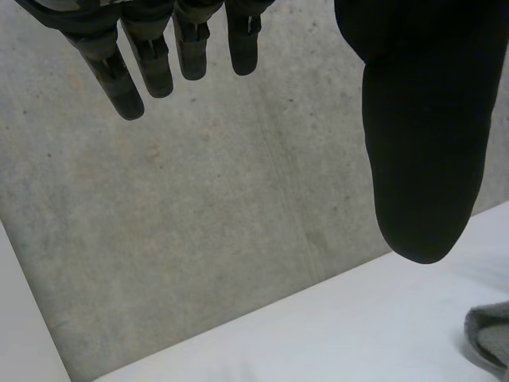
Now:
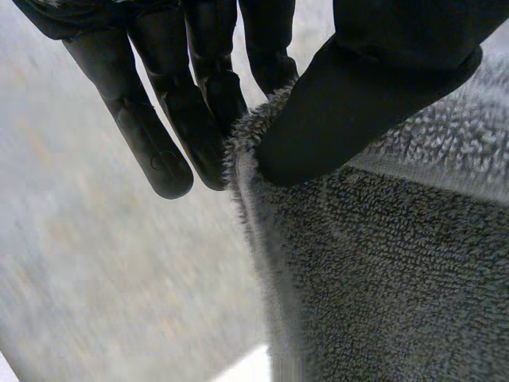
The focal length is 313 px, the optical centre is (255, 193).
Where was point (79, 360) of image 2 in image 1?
[84, 288]
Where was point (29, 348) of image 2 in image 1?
[44, 267]
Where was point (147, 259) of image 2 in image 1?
[160, 212]
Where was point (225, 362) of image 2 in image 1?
[214, 320]
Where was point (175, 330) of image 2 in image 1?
[174, 282]
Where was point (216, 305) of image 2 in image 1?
[216, 268]
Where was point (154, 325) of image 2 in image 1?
[156, 273]
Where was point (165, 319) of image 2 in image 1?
[167, 270]
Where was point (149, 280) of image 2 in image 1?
[159, 231]
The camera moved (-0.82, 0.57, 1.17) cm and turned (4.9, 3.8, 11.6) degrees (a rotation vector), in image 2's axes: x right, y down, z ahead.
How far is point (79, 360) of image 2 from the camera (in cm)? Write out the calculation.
Match in image 1: (84, 288)
Lens distortion: small
Corrected for the turn = (84, 288) rotated by (-4.9, -3.8, -11.6) degrees = (77, 360)
Shift in x = 77 - 79 = -2 px, too small to triangulate
Depth ≈ 58.8 cm
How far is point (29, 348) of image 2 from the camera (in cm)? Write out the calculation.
Match in image 1: (44, 267)
Lens distortion: small
Corrected for the turn = (44, 267) rotated by (-4.9, -3.8, -11.6) degrees = (29, 347)
Shift in y = 347 - 348 = -1 px, too small to triangulate
Depth ≈ 57.1 cm
